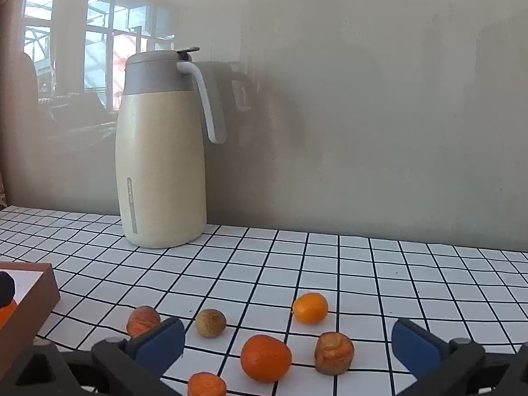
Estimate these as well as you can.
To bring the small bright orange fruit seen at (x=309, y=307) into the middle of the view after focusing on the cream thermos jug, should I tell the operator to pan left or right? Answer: right
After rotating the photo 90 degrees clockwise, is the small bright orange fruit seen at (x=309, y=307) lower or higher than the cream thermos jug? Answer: lower
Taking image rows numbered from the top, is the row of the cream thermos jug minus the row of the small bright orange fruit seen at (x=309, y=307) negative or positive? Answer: negative
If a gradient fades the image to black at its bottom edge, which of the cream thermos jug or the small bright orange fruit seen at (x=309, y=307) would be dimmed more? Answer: the small bright orange fruit
